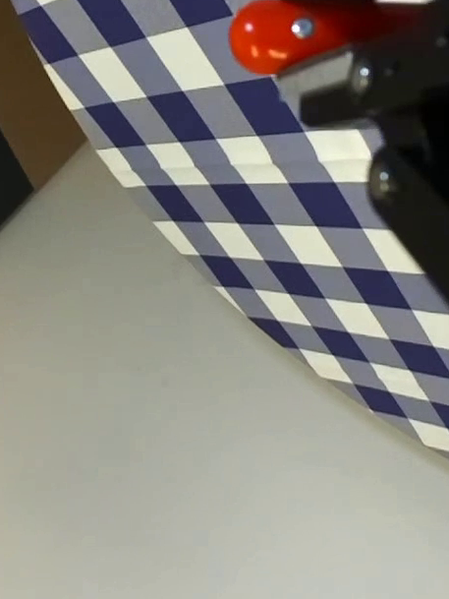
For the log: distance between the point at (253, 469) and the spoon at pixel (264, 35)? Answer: 64.7 cm.
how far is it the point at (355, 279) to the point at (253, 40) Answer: 40.6 cm.
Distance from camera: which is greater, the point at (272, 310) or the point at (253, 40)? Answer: The point at (272, 310).
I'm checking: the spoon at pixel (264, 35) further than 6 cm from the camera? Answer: Yes.
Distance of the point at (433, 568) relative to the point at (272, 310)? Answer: 26.1 cm.
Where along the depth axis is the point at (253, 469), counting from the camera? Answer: 76.0 cm.
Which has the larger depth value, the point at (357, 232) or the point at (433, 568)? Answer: The point at (433, 568).
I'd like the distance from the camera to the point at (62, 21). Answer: 48.1 cm.
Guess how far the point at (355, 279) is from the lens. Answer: 54.7 cm.
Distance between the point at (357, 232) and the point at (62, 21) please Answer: 25.2 cm.
